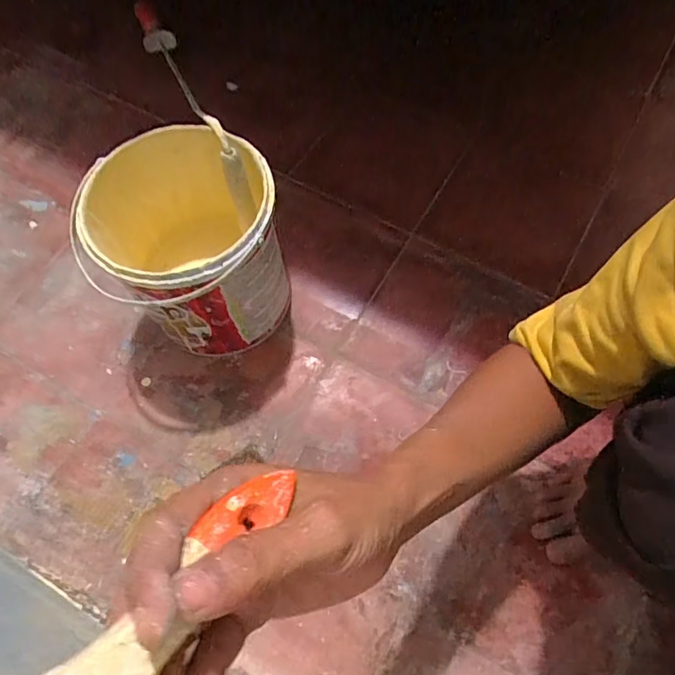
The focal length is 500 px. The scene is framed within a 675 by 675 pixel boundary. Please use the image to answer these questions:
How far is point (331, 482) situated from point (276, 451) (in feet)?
1.129

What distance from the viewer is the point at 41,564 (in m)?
0.507

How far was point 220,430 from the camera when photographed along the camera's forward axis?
22.04 inches

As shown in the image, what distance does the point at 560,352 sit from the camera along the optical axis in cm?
31.7

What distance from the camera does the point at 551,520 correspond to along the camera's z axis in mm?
498

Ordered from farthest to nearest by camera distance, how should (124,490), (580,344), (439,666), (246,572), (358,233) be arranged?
(358,233), (124,490), (439,666), (580,344), (246,572)

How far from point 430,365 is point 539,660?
0.307m

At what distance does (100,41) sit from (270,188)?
0.583 m

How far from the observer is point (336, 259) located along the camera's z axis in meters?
0.645

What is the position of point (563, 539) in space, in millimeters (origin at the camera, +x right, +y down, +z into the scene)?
(226, 202, 491)

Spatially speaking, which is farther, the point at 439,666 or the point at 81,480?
the point at 81,480

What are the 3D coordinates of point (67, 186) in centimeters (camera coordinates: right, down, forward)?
(-38.0, -21.4, 71.4)

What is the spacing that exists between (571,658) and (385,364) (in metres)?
0.339

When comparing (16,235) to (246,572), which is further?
(16,235)

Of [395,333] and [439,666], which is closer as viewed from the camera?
[439,666]

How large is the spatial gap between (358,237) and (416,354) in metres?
0.173

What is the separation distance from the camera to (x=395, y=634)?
0.475 m

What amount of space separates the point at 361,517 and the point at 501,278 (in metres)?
0.478

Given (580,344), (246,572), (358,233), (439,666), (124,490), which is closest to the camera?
(246,572)

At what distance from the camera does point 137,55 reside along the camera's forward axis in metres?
0.791

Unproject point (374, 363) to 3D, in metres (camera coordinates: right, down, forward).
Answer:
(0.044, 0.030, 0.585)

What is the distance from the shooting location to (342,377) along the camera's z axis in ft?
1.899

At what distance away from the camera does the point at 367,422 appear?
1.837 feet
